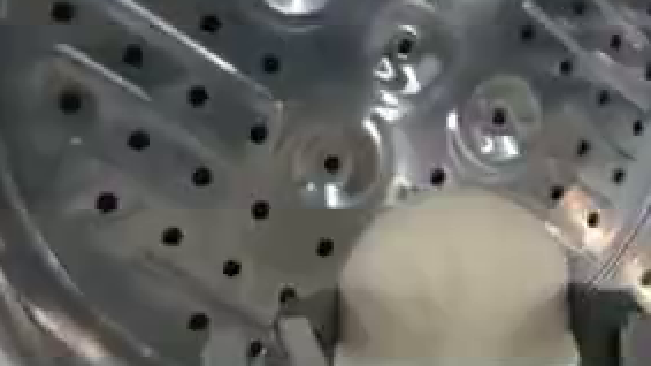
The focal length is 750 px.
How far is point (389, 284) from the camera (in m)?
0.201
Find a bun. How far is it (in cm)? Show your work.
Pixel: (456, 300)
Edge pixels: (339, 286), (567, 281)
Apparent size = √((567 − 339)² + (286 − 281)²) = 228 px
True size ≈ 6.3 cm
Distance from the camera = focal length × true size ÷ apparent size = 750 × 6.3 ÷ 228 = 20.7 cm
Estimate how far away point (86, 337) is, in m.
0.198
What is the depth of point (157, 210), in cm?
25.5
